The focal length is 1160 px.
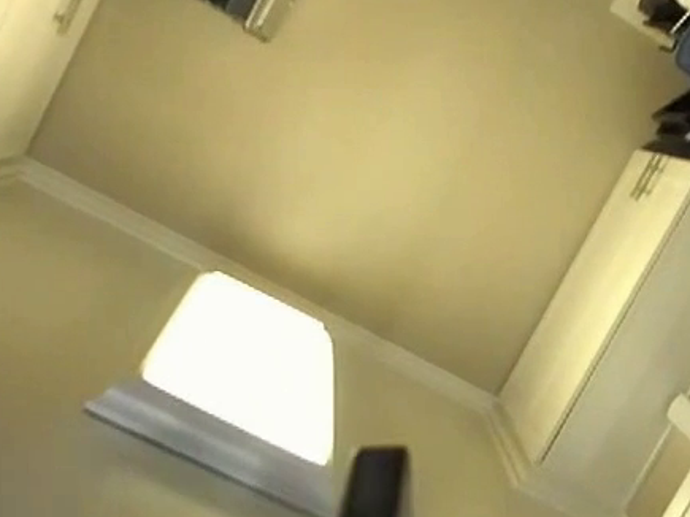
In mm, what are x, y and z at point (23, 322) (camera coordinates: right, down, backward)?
(-670, 143, -2588)

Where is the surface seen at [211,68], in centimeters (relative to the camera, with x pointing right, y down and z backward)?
(-40.7, -59.2, -388.5)

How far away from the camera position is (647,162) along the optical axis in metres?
3.643

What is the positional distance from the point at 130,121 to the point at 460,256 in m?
1.135

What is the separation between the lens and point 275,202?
3921mm

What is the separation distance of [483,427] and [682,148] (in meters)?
1.075

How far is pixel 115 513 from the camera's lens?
1.866 m

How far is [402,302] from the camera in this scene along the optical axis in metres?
3.938

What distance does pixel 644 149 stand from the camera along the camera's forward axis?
379.0 centimetres

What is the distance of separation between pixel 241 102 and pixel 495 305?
1054 mm

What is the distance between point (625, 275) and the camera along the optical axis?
3309mm

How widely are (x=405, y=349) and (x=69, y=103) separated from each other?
131.5 cm

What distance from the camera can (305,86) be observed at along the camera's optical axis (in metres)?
3.878

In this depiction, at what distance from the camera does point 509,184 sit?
389.2 cm

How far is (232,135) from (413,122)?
0.582 m

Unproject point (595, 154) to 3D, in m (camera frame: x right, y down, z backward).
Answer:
(0.839, -0.349, -3.873)

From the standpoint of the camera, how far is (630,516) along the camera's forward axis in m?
3.107

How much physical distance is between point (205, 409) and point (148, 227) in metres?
1.636
